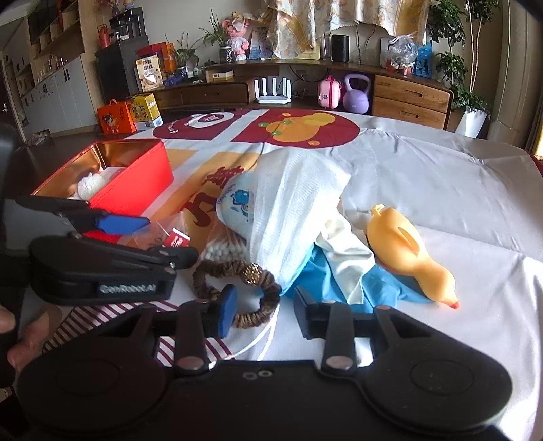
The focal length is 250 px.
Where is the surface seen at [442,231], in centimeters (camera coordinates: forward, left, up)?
(23.7, -20.0, 0.1)

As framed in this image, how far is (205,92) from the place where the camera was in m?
1.659

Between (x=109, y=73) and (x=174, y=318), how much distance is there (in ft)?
8.747

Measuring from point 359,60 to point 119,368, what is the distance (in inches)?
78.63

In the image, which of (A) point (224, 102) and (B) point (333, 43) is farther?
(A) point (224, 102)

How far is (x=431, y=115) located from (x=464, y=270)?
1.518 metres

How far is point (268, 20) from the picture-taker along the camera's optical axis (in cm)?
132.6

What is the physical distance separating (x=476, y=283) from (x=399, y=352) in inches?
8.34

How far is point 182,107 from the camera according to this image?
5.923 ft

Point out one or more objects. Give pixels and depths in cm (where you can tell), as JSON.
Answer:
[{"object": "blue cloth", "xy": [319, 275], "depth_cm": 18.3}, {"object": "brown braided hair tie", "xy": [238, 288]}, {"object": "yellow rubber duck", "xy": [407, 251], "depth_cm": 18.1}, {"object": "wooden sideboard", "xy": [407, 95], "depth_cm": 119.4}, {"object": "white towel", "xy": [292, 210], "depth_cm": 19.0}, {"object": "purple kettlebell", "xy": [355, 95], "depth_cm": 135.0}]

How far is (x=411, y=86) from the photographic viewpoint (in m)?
1.145

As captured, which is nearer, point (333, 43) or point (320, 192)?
point (320, 192)

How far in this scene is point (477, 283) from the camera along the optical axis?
7.08 inches

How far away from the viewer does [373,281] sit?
182 mm

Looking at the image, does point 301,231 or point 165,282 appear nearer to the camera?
point 165,282

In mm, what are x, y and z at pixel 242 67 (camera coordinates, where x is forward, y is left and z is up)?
(1554, 172, 1192)

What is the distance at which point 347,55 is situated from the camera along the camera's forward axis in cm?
137.6

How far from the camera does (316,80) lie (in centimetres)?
163.2
